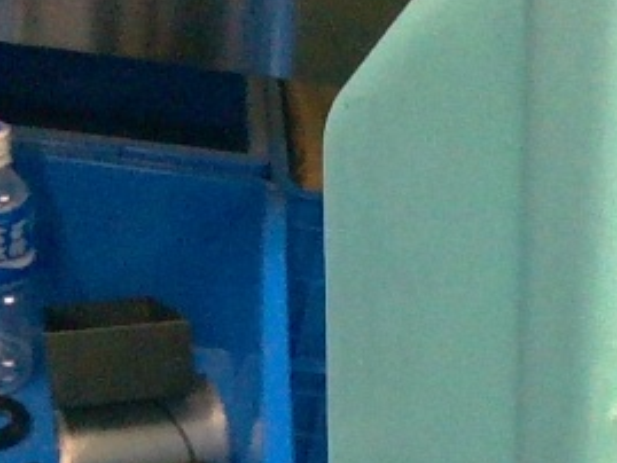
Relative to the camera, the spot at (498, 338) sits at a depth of 3 inches.
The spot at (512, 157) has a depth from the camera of 3 inches.
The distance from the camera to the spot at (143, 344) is 23 inches.
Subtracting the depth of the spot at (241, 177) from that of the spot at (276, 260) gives -4 inches.
